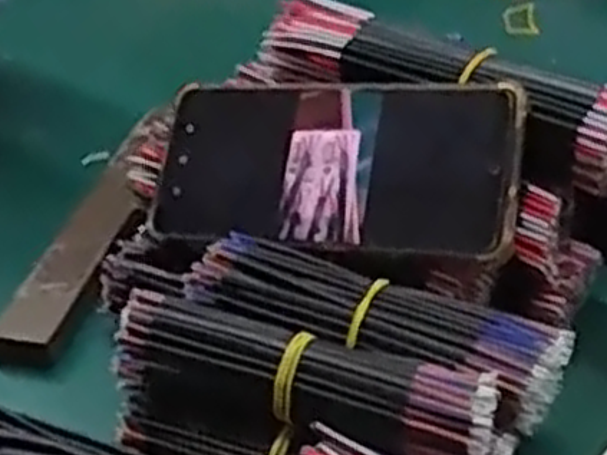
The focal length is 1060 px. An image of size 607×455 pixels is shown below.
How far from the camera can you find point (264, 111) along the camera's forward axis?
18.81 inches

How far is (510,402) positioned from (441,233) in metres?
0.073

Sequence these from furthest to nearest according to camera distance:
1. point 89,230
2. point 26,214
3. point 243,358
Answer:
point 26,214 → point 89,230 → point 243,358

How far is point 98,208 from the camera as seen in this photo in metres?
0.537

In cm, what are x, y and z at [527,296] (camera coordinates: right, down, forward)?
(9.9, 3.0, 46.6)

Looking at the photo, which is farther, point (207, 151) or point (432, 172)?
point (207, 151)

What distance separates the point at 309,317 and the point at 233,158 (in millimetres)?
95

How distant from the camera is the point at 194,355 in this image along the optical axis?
0.406 m

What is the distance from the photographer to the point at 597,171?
427mm

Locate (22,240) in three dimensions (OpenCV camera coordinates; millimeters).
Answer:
(-168, 7, 639)

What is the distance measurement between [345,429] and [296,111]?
6.09 inches

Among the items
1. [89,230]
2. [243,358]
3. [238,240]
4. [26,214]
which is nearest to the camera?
[243,358]

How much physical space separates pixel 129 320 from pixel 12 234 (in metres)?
0.258

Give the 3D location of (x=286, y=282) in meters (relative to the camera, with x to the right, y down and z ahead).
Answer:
(-0.007, 0.022, 0.434)

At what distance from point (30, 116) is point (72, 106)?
25 millimetres

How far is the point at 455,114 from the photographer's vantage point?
436mm

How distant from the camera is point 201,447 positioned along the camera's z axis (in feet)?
1.353

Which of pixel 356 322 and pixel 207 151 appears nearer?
pixel 356 322

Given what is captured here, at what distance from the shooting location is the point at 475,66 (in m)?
0.454

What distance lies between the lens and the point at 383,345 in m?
0.410

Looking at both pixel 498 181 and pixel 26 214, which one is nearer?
pixel 498 181

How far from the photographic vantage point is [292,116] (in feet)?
1.562

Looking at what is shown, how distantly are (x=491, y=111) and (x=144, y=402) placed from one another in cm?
18.1
